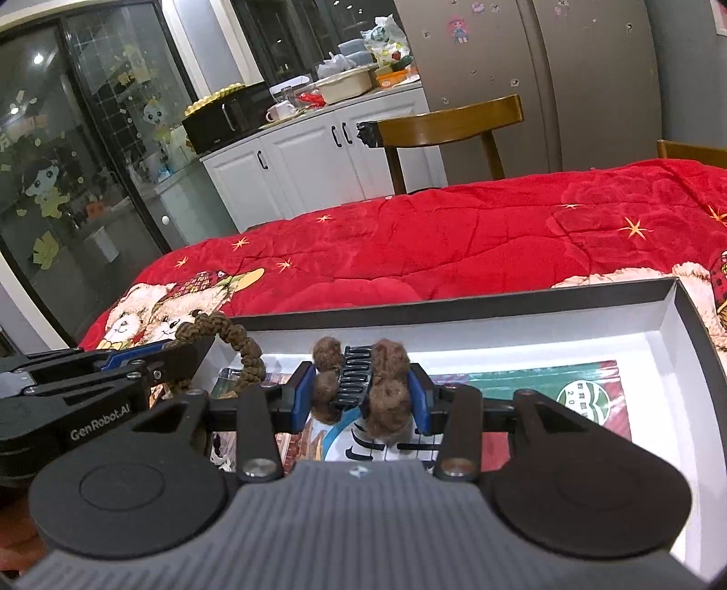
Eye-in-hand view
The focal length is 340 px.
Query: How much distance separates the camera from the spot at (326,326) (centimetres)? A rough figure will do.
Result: The spot at (326,326) lies at roughly 22 cm from the camera.
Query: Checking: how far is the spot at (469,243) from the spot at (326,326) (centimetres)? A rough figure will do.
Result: distance from the spot at (469,243) to the spot at (326,326) is roughly 15 cm
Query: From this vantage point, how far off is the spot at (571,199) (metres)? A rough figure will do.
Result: Measured from the camera, the spot at (571,199) is 0.29 m away.
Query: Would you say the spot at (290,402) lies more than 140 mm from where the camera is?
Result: no
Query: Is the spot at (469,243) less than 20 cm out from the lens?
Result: no
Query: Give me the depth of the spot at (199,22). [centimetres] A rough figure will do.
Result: The depth of the spot at (199,22) is 153 cm.
